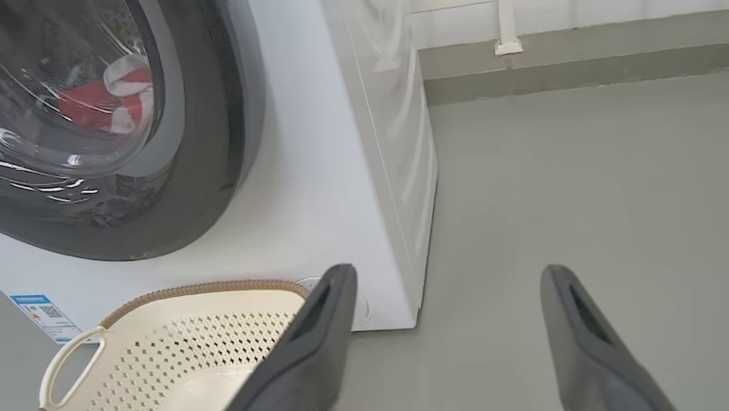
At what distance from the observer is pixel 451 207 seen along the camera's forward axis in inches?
34.58

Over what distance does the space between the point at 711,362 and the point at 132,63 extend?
761mm

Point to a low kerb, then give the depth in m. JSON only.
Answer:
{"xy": [680, 46], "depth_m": 1.065}

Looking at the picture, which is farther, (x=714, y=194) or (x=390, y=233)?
(x=714, y=194)

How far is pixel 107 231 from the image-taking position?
544 mm

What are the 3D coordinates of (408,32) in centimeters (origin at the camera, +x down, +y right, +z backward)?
(-27.9, 7.1, -77.6)

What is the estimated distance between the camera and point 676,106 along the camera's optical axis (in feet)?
3.221

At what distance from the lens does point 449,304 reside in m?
0.679

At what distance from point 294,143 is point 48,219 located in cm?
29.8

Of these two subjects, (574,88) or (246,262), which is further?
(574,88)

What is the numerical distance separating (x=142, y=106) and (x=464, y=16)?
102.7 cm

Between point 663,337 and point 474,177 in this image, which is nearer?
point 663,337

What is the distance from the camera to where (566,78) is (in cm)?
116.9

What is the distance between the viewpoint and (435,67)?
4.289ft

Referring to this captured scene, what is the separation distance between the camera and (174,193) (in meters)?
0.489

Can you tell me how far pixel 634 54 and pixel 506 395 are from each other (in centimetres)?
96.5

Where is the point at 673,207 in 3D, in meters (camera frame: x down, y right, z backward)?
(0.001, 0.518, -0.721)

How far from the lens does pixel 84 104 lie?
0.617 m
